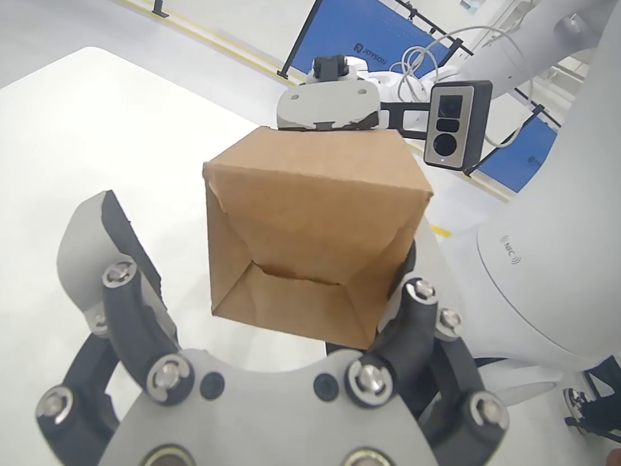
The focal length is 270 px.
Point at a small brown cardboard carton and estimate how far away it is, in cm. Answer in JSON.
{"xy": [313, 218], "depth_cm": 10.5}
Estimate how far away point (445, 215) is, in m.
2.39
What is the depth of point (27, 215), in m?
0.30
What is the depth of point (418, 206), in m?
0.09
